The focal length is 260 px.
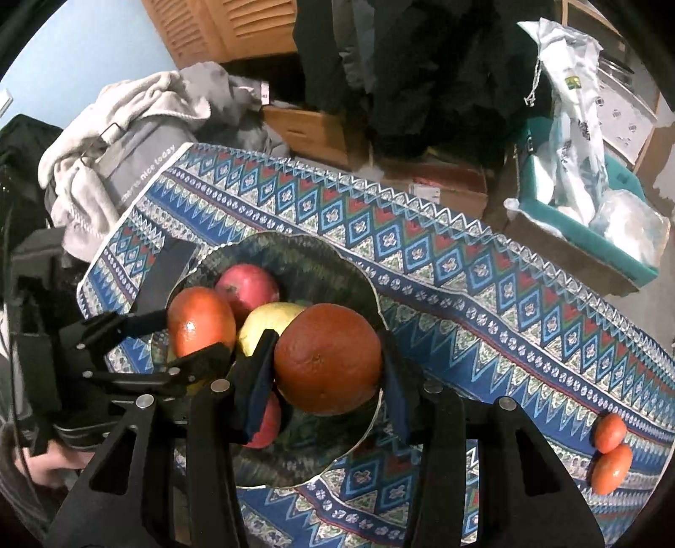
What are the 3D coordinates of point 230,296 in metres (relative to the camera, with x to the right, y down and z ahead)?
(-0.087, 0.021, 0.226)

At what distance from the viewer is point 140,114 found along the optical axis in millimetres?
339

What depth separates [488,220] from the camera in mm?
476

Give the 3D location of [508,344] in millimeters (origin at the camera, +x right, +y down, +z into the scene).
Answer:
(168, 66, 192)

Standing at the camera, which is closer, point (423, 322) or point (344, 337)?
point (344, 337)

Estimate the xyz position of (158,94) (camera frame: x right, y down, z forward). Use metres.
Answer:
(-0.346, -0.367, 0.355)

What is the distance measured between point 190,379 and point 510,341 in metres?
0.261

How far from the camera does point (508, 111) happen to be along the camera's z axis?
0.303 metres

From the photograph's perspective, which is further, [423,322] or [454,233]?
[454,233]

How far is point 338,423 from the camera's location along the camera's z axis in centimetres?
19.7

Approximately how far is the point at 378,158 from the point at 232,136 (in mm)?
461

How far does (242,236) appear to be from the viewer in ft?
1.085

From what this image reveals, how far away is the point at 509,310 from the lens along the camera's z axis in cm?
20.1

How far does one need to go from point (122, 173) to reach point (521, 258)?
65.8 centimetres

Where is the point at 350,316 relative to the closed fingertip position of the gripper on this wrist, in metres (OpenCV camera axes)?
(0.009, -0.019, -0.025)

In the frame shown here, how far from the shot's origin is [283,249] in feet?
0.964

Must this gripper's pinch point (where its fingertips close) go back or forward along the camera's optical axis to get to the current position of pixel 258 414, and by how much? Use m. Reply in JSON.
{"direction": "back", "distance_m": 0.054}

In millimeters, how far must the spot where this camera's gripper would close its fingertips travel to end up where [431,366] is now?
113

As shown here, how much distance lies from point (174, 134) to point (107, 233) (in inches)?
9.76

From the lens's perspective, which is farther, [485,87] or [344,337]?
[485,87]

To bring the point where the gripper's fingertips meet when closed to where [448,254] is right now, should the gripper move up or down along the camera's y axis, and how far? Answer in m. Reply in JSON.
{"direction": "up", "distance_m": 0.055}

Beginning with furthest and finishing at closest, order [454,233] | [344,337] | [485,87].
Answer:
1. [485,87]
2. [454,233]
3. [344,337]

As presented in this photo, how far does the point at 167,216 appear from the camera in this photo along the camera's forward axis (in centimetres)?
37.5

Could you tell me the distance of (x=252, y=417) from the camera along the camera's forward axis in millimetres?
68

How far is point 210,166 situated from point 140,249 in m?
0.184

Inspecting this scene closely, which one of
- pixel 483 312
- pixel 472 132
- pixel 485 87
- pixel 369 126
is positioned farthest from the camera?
pixel 369 126

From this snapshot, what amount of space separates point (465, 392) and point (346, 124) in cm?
69.7
